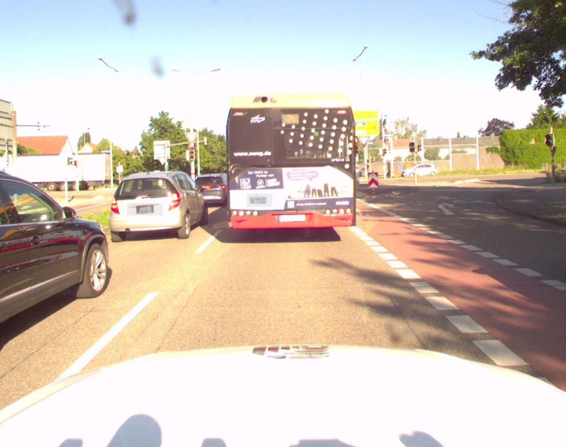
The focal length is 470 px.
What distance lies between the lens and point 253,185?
360 inches

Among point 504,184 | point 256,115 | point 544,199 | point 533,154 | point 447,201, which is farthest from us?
point 533,154

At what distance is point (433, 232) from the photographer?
10988mm

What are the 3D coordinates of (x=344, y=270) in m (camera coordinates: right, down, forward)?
(0.92, 0.67, 7.10)

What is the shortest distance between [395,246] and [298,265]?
8.12ft

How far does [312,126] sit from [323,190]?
125cm

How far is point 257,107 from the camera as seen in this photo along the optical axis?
902 cm

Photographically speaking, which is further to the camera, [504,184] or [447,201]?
[504,184]

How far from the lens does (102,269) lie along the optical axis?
639cm

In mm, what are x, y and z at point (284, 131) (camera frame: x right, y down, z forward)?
(38, -1784, 9016)

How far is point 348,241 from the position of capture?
32.1 ft

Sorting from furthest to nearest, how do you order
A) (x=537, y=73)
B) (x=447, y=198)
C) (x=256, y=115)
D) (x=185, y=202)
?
(x=447, y=198), (x=537, y=73), (x=185, y=202), (x=256, y=115)

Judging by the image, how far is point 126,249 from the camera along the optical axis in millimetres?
9787

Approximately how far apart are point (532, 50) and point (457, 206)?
21.6 feet

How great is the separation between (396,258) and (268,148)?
10.4 feet

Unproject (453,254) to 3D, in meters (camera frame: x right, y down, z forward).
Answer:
(2.95, 0.51, 8.19)

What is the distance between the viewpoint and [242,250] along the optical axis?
356 inches

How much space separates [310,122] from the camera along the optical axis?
9024mm

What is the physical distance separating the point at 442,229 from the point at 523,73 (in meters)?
6.32

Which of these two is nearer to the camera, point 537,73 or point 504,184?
point 537,73

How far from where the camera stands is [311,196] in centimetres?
917

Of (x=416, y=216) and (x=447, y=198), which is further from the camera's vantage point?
(x=447, y=198)

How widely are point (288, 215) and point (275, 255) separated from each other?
1.15m
